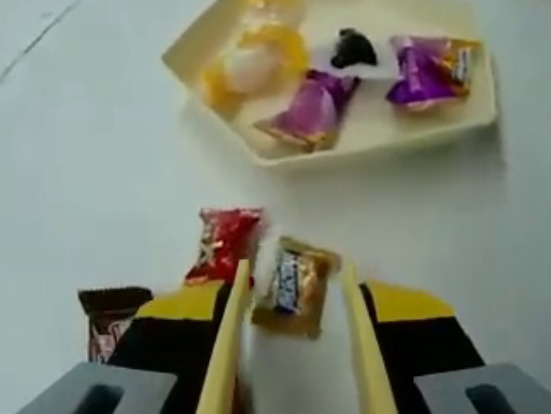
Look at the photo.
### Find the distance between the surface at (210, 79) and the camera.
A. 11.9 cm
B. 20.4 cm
B

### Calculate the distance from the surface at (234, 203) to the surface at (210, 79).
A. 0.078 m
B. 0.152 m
A

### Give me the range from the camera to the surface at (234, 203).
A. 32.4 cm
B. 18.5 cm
B

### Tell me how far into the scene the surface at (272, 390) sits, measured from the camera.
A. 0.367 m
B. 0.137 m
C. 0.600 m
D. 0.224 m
B

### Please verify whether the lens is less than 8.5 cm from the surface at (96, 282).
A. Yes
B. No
B

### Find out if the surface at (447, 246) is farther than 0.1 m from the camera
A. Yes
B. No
A

